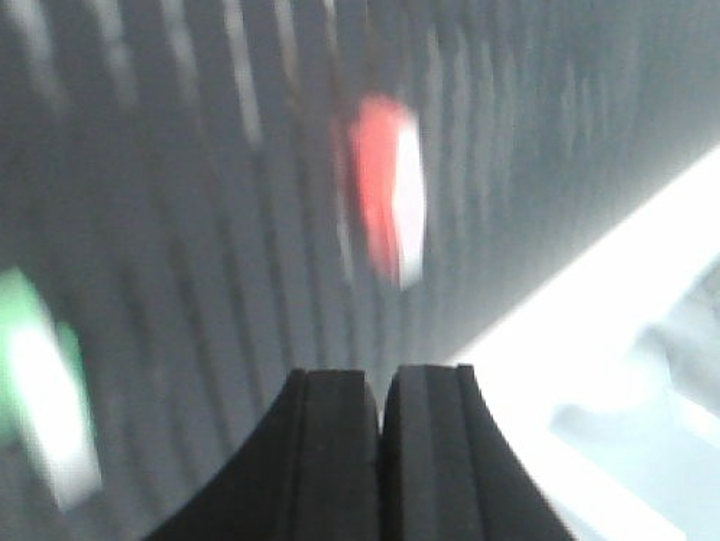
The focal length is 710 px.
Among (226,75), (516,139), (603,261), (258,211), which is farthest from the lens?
(603,261)

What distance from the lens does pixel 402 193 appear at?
0.257m

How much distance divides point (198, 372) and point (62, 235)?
0.078 m

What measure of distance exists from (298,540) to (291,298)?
0.199 metres

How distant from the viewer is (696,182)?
0.520 meters

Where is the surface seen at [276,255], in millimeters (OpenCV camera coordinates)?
(-30, -5, 255)

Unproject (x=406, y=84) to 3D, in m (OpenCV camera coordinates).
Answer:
(0.017, -0.069, 0.263)

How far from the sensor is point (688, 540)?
3.794 feet

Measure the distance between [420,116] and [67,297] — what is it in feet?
0.476

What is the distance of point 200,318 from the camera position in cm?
24.2

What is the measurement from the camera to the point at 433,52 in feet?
0.871

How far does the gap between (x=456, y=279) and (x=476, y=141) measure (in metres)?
0.074

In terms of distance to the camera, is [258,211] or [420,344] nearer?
[258,211]

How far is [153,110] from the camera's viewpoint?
0.195 m

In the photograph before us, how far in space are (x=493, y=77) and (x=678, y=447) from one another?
1181 mm

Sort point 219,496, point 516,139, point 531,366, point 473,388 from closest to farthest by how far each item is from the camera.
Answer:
1. point 219,496
2. point 473,388
3. point 516,139
4. point 531,366

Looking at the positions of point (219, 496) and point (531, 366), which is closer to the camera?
point (219, 496)

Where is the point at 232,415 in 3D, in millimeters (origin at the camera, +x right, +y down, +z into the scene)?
(-49, 55, 277)

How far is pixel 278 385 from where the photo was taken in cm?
28.9

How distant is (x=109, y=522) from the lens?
0.259 meters

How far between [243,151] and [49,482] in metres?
0.121

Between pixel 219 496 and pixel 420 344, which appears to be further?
pixel 420 344

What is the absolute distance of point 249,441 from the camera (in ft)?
0.290
